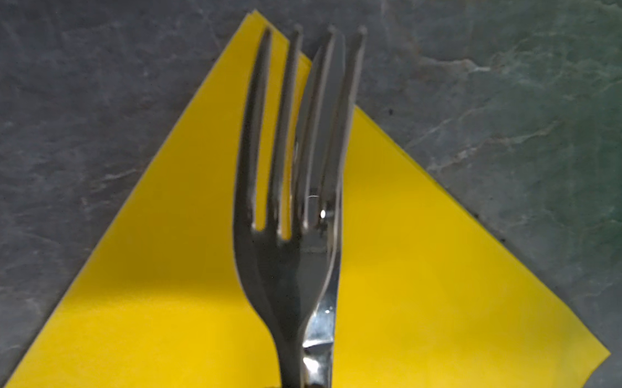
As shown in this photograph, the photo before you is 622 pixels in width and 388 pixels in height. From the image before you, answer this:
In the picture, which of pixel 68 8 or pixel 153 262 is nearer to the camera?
pixel 68 8

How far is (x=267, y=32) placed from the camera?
97 mm

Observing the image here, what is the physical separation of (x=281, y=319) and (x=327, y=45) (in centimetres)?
6.8

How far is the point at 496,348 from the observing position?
152mm

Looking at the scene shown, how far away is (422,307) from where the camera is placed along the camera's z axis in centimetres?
13.7

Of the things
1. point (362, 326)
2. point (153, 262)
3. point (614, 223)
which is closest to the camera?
point (153, 262)

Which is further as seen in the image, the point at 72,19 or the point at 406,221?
the point at 406,221

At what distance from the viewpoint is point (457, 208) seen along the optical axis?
129 mm

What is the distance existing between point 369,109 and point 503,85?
4.5 cm

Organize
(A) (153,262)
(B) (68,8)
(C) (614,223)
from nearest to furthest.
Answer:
(B) (68,8) < (A) (153,262) < (C) (614,223)

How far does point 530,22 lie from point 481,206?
0.180 feet

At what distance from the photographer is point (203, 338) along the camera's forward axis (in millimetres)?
116

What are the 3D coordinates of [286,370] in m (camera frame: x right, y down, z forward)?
(-0.006, 0.038, 0.084)

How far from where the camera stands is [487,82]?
0.120 m

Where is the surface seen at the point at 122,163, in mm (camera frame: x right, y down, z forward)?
(-51, -8, 97)

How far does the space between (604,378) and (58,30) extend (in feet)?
0.799

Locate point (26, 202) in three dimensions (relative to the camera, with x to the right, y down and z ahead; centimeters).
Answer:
(-7.5, 0.2, 9.3)

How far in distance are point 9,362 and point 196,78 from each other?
0.313 ft

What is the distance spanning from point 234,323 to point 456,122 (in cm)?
9.2

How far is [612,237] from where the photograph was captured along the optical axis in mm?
154

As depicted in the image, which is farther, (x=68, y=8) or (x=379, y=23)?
(x=379, y=23)

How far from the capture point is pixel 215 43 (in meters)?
0.095

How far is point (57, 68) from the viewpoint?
0.087 m
